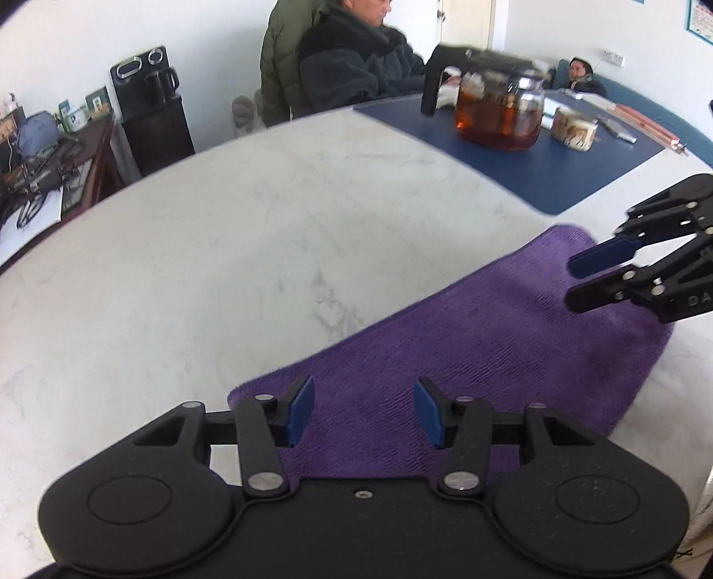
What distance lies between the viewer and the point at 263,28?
1.311 meters

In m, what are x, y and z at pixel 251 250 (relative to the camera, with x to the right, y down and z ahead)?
(-0.095, -0.045, 0.268)

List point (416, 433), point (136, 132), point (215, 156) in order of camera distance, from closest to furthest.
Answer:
point (416, 433) < point (215, 156) < point (136, 132)

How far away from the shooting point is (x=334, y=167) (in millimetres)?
356

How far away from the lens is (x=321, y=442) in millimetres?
163

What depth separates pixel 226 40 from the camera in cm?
124.5

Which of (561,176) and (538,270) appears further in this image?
(561,176)

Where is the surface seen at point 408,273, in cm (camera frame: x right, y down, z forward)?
(3.5, -2.3, 24.7)

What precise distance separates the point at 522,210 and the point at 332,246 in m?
0.198

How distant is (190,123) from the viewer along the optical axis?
56.41 inches

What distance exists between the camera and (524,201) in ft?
1.030

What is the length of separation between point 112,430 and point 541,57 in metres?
3.495

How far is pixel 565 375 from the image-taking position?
0.592 ft

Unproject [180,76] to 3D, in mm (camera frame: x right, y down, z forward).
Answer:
(-957, -1193, 1231)

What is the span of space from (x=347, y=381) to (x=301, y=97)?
1058 mm

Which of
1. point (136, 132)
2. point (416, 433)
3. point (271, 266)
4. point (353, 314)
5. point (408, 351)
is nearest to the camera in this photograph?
point (416, 433)

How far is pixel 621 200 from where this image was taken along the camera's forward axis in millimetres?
338

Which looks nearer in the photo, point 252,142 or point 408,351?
point 408,351

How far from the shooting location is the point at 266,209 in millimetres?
305

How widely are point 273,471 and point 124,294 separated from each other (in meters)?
0.267

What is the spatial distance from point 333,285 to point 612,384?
213mm

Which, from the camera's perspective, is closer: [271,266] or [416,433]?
[416,433]

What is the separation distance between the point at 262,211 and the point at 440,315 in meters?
0.200
